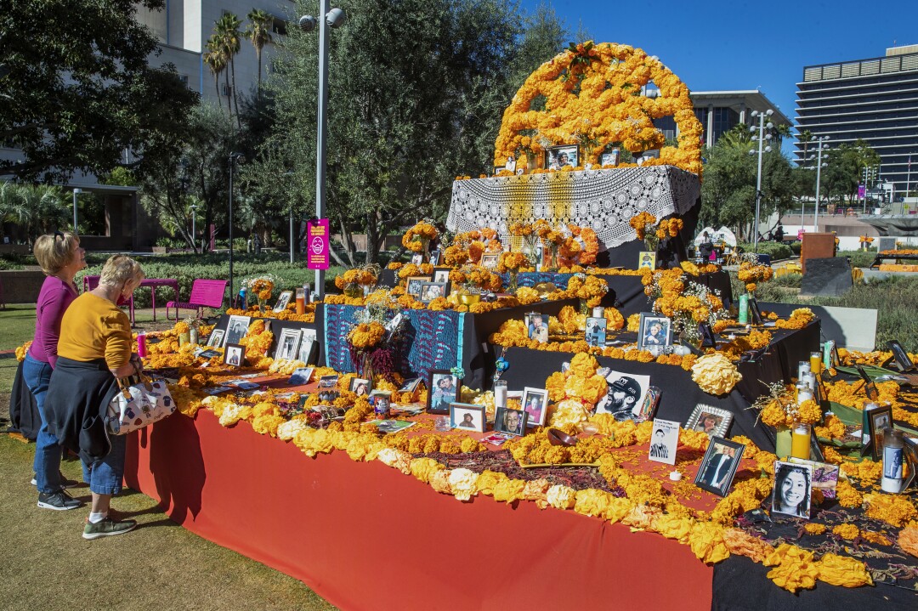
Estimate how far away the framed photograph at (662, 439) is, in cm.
342.6
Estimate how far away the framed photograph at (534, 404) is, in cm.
412.5
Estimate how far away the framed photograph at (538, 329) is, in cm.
521.5
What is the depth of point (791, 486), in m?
2.750
